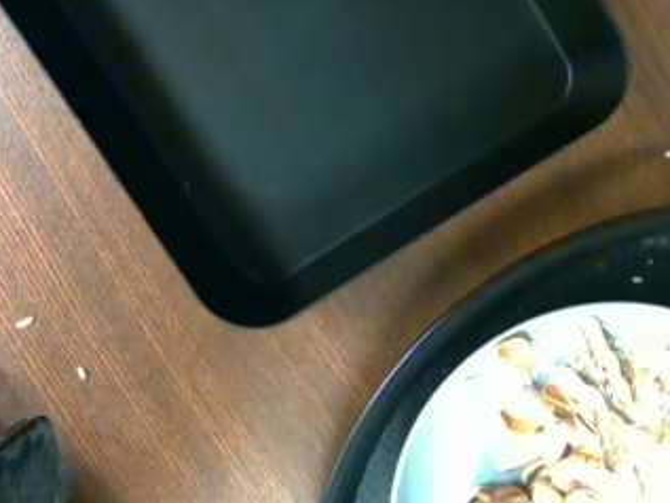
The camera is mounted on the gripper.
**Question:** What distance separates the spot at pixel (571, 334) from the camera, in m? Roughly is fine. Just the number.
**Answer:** 0.29

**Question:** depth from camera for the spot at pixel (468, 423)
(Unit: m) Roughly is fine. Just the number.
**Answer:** 0.30

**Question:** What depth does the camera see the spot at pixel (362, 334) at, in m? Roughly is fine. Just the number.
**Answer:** 0.31

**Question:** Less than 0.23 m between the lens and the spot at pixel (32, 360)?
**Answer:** nope

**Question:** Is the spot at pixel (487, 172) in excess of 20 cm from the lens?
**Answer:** yep

